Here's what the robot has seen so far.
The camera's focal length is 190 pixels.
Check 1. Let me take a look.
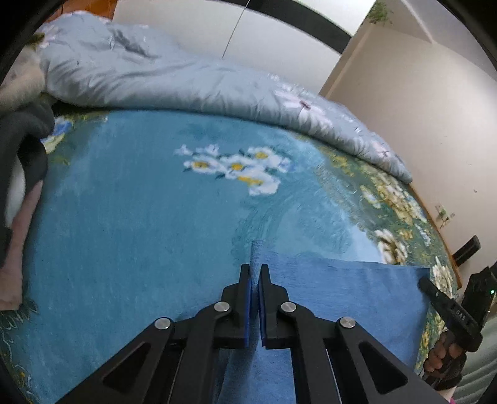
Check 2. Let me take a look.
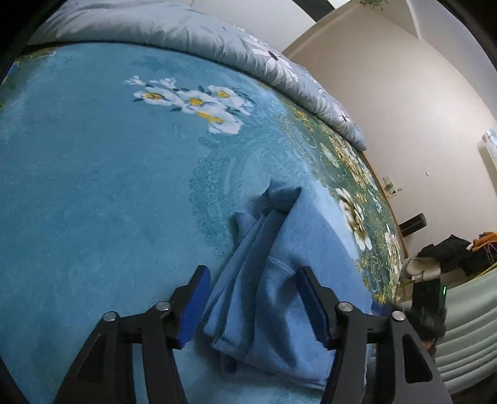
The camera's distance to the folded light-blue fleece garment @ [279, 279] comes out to twelve centimetres.
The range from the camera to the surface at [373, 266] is thirty-seven centimetres.
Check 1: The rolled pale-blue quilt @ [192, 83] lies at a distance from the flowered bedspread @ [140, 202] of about thirty-six centimetres.
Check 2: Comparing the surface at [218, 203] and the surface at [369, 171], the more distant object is the surface at [369, 171].
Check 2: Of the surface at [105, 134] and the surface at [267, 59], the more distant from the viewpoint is the surface at [267, 59].
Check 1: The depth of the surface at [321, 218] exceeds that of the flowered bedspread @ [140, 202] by eleven centimetres.
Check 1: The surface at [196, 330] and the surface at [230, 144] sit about thirty-six centimetres from each other.
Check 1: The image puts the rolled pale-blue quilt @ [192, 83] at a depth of thirty-eight centimetres.
